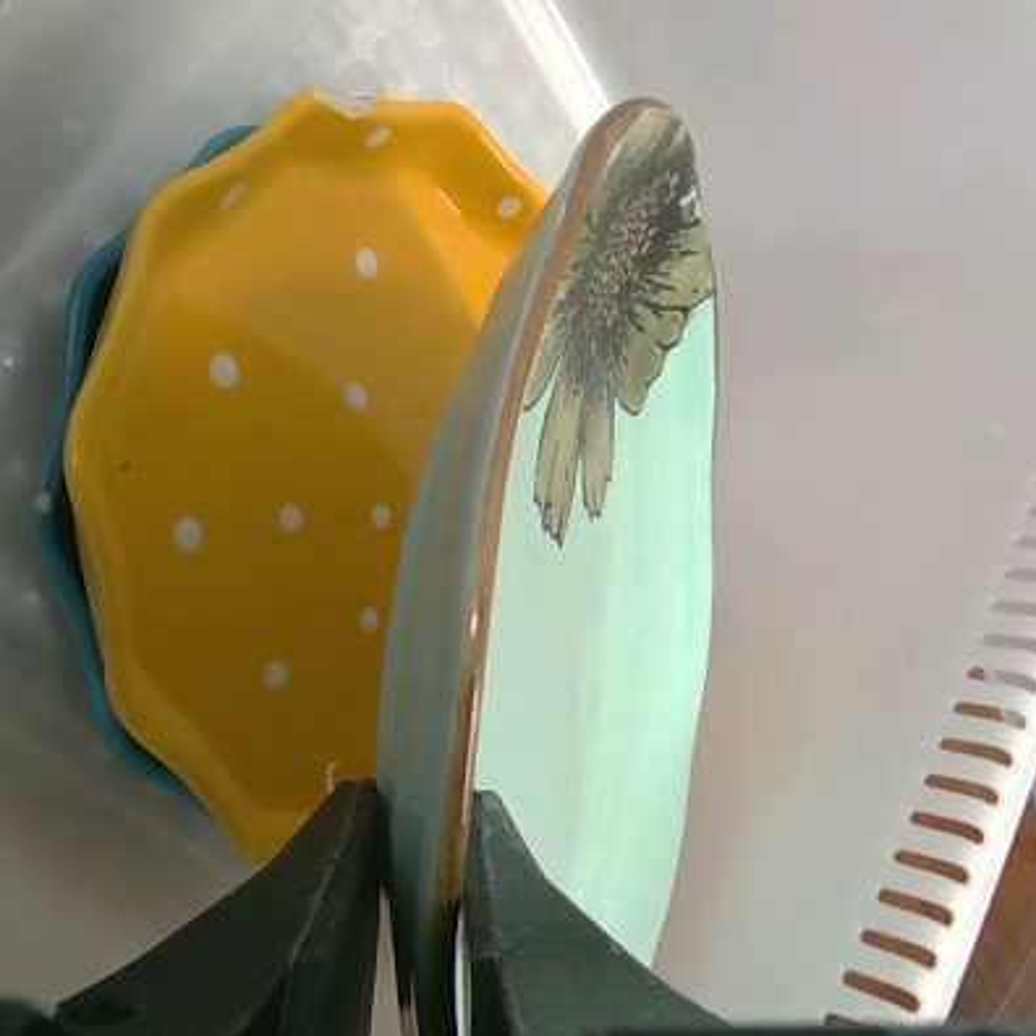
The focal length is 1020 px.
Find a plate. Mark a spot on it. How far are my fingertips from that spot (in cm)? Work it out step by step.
Where the fingertips would meet: at (421, 805), depth ≈ 14.8 cm
Plate: at (307, 281), depth ≈ 23.7 cm
Ahead = object depth − fingertip depth = 23.7 − 14.8 = 8.9 cm
Right of the fingertips ≈ -3.1 cm
Down from the fingertips ≈ -10.7 cm
Distance = √(ahead² + right² + down²) = √(8.9² + (-3.1)² + (-10.7)²) = 14.3 cm
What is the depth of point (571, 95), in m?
0.333
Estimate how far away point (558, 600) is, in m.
0.202
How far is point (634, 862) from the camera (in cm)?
24.0
